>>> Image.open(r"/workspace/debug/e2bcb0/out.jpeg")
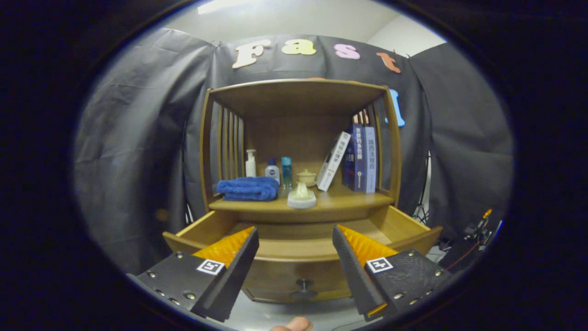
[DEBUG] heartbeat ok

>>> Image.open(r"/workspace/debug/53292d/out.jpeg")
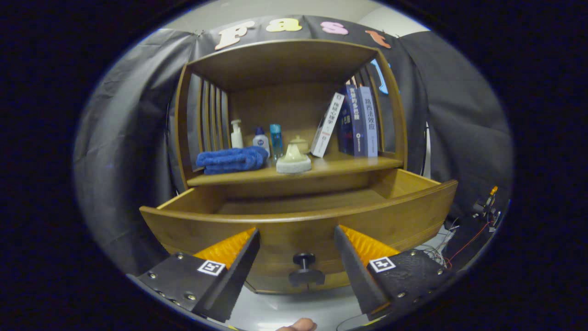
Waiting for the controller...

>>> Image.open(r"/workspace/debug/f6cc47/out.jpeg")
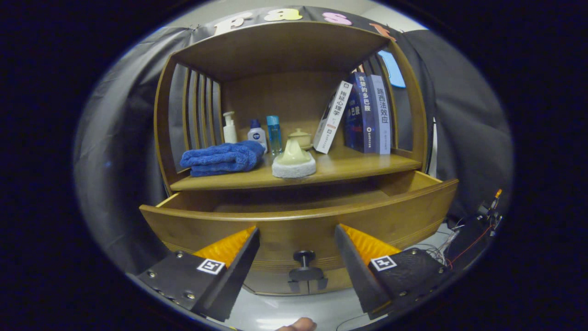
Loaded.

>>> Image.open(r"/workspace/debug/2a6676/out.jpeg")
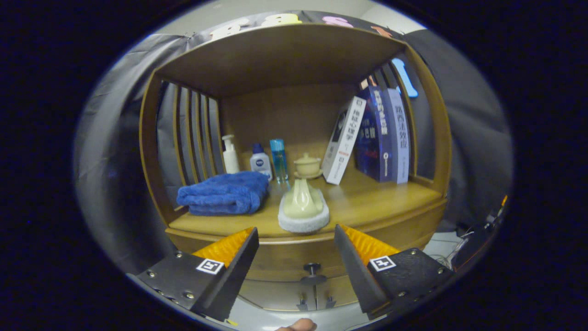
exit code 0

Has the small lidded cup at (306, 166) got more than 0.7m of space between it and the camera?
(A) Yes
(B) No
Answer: B
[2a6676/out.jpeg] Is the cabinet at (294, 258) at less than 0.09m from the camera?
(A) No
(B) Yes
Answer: A
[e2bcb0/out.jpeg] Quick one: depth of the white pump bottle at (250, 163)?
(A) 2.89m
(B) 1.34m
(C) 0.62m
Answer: C
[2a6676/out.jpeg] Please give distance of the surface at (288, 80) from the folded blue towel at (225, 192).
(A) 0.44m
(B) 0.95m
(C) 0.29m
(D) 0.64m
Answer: A
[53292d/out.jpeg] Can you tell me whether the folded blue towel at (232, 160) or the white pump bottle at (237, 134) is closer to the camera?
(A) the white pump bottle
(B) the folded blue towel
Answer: B
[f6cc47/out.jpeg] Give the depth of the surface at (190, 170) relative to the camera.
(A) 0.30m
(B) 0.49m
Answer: A
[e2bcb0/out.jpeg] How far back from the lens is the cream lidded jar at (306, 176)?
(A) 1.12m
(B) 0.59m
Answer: B
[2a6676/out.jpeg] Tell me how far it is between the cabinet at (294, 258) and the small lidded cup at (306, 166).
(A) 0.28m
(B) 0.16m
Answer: A
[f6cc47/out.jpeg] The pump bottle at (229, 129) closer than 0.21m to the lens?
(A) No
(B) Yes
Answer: A
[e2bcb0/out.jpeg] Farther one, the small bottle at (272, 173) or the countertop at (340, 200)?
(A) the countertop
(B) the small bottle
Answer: B
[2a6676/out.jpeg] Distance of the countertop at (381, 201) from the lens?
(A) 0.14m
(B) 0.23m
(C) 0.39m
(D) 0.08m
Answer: B
